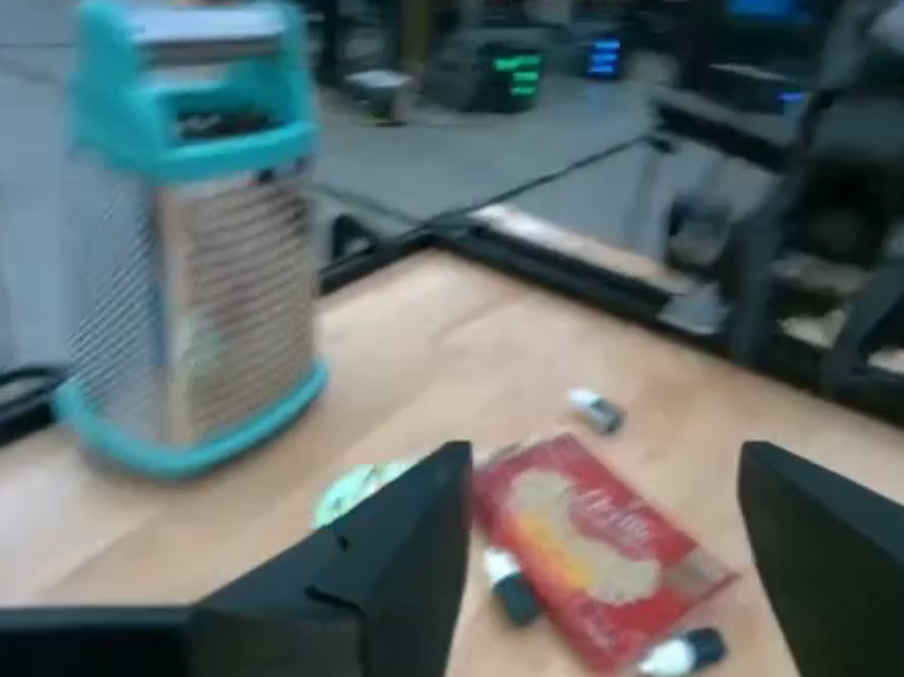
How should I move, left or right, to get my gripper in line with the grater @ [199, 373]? left
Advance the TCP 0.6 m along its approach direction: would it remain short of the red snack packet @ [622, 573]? no
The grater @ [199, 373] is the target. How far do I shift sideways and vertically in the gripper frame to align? left: 0.206 m, down: 0.085 m
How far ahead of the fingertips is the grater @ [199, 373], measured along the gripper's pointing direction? 0.249 m
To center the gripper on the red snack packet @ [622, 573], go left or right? right
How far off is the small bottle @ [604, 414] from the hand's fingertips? 0.417 m
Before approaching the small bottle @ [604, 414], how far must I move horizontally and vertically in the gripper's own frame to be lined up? right: 0.036 m, down: 0.172 m
